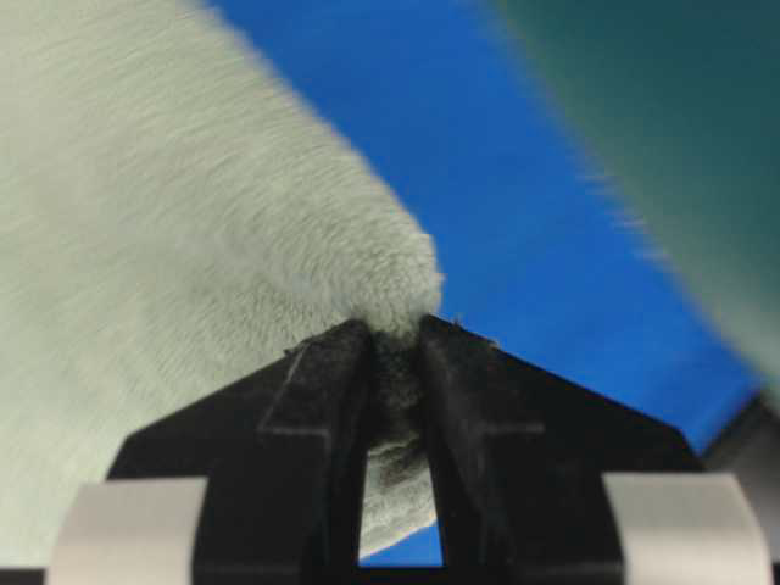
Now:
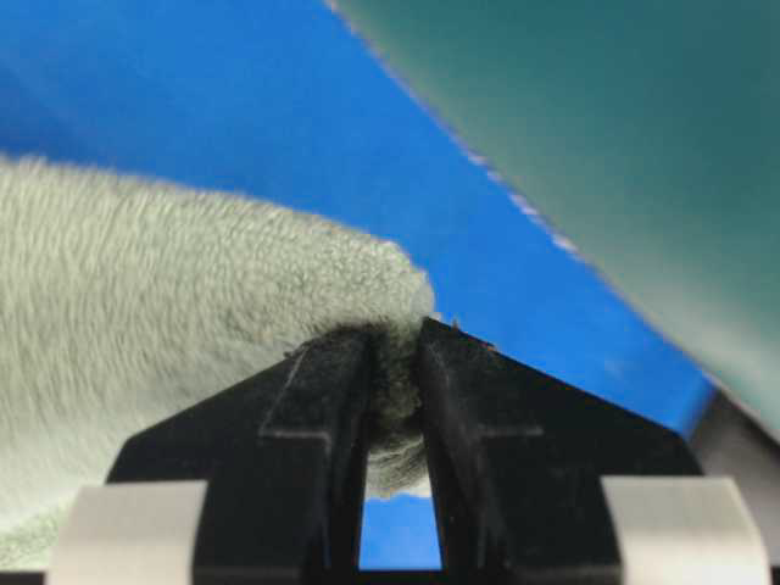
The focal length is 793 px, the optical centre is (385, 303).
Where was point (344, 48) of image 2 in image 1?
[488, 83]
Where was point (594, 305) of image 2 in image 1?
[677, 320]
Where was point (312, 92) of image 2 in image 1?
[459, 116]
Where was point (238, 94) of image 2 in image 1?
[400, 112]
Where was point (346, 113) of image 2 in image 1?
[484, 136]
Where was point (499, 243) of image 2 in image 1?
[600, 257]
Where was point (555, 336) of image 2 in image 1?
[641, 342]
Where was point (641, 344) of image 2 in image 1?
[717, 359]
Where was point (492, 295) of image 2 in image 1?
[591, 299]
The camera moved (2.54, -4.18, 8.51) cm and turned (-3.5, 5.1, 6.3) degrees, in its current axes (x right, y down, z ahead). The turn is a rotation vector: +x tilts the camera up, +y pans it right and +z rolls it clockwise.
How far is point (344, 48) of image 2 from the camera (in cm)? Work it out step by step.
Same point in image 1: (488, 83)
Lens distortion: small
With the camera's turn undone = (488, 83) rotated by (3.5, -5.1, -6.3) degrees = (391, 25)
Disparity in x = 391 − 344 = 47 px
Pixels from centre = 391 − 385 = 6 px
Depth = (focal length × move right − pixels from centre × move ahead) ÷ disparity = (793 × 2.54 − 6 × 8.51) ÷ 47 = (2014.22 − 51.06) ÷ 47 = 1963.16 ÷ 47 = 41.8 cm
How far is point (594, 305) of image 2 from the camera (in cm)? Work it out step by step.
Same point in image 1: (677, 320)
Lens distortion: small
With the camera's turn undone = (677, 320) rotated by (3.5, -5.1, -6.3) degrees = (597, 244)
Disparity in y = 244 − 305 = -61 px
Pixels from centre = 244 − 303 = -59 px
Depth = (focal length × move down − pixels from centre × move ahead) ÷ disparity = (793 × (-4.18) − (-59) × 8.51) ÷ (-61) = (-3314.74 − (-502.09)) ÷ (-61) = -2812.65 ÷ (-61) = 46.1 cm
